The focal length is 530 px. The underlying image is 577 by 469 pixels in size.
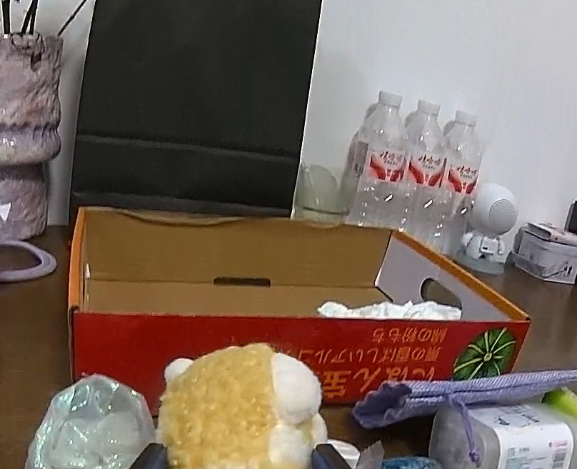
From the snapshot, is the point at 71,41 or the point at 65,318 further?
the point at 71,41

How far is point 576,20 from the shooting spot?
2.542 feet

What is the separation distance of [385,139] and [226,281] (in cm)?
31.9

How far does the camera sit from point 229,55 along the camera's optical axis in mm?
568

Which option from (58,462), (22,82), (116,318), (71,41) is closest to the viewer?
(58,462)

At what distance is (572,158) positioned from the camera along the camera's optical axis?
33.37 inches

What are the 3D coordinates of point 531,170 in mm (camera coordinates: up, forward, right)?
(120, 833, 409)

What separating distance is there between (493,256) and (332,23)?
1.378ft

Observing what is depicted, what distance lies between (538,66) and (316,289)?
0.563 m

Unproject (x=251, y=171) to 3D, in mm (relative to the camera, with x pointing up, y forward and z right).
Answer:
(71, 601, -41)

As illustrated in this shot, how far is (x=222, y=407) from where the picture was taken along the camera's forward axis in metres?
0.142

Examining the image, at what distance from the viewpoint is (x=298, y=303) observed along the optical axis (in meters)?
0.512

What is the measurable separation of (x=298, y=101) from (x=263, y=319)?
35.5 centimetres

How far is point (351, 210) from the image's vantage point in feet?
2.351

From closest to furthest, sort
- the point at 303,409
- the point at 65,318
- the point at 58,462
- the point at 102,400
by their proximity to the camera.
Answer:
1. the point at 303,409
2. the point at 58,462
3. the point at 102,400
4. the point at 65,318

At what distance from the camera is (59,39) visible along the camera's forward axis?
54.0 centimetres

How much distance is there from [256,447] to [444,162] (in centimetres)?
66.4

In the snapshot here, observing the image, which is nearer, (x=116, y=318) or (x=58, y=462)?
(x=58, y=462)

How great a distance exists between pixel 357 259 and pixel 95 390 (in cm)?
38.6

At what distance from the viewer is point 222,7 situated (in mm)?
558

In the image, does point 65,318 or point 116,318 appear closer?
point 116,318

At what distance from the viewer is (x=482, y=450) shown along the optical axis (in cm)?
24.9

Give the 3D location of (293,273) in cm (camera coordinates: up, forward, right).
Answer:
(-4.0, 54.7, 0.5)
